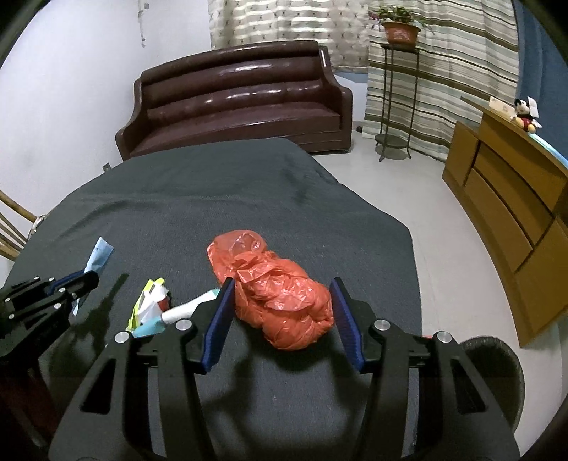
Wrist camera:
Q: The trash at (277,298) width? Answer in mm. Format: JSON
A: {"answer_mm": 41}
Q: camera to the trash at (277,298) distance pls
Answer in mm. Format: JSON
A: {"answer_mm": 100}
